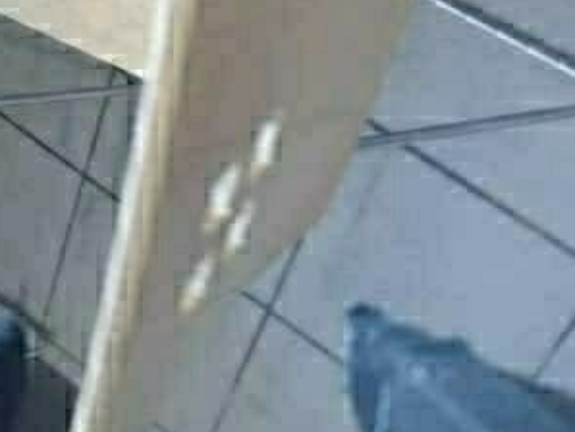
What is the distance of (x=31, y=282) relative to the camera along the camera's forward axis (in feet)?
5.066

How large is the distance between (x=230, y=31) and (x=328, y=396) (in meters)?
1.071

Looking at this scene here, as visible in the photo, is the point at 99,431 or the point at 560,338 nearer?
the point at 99,431

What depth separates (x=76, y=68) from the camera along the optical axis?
1363mm

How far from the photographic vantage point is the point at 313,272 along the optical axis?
4.303ft

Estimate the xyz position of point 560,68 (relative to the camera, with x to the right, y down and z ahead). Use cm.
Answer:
(23.4, -12.7, 108.7)

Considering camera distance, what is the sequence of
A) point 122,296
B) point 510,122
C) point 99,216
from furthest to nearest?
point 99,216 > point 510,122 > point 122,296

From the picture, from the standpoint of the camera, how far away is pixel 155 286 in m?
0.358

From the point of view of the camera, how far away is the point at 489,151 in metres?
1.156

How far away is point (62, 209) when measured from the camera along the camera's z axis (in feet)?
4.796

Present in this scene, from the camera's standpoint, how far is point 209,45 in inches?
12.56

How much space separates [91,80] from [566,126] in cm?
52.6

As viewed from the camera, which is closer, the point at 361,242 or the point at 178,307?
the point at 178,307

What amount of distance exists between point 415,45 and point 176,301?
0.789 metres

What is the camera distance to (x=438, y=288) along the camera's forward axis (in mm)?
1242

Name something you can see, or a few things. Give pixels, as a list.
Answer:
- tan chair (280, 70)

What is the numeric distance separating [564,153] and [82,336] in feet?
2.282

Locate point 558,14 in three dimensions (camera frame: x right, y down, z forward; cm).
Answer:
(23.0, -17.1, 107.4)
